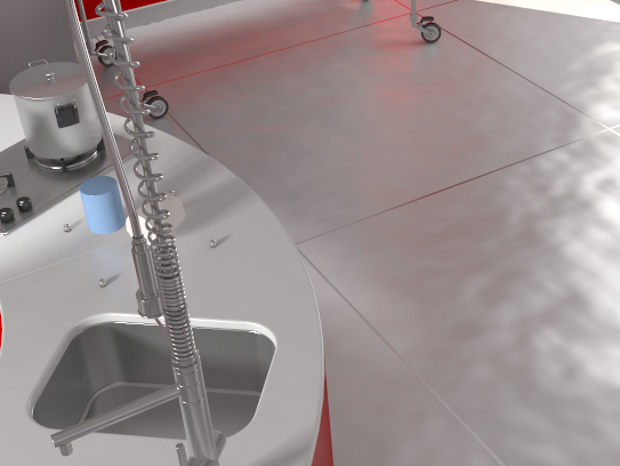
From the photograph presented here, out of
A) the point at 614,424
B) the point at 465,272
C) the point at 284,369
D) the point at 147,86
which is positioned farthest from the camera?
the point at 147,86

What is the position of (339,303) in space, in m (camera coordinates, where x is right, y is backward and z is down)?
(0.10, -3.39, 0.24)

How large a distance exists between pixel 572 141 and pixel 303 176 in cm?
113

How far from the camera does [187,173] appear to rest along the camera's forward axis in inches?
96.0

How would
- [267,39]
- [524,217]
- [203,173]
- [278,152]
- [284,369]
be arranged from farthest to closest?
[267,39], [278,152], [524,217], [203,173], [284,369]

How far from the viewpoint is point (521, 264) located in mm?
3493

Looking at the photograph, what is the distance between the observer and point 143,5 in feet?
17.6

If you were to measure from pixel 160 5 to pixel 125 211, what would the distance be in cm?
329

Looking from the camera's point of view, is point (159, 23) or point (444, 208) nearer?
point (444, 208)

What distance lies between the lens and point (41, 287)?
2.11 m

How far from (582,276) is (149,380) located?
1828 millimetres

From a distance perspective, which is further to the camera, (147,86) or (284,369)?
(147,86)

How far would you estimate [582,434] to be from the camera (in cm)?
282

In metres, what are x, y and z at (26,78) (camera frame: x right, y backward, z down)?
(-0.66, -2.44, -0.36)

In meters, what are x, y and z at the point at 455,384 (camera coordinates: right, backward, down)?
(0.44, -3.03, 0.46)

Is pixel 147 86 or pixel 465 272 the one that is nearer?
pixel 465 272

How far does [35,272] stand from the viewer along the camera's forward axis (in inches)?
84.7

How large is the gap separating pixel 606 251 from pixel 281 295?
1.86m

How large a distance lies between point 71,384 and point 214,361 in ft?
0.91

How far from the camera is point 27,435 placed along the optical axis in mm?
1759

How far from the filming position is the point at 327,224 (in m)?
3.78

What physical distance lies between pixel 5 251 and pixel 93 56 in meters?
3.06

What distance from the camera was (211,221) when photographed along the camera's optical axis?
2263mm
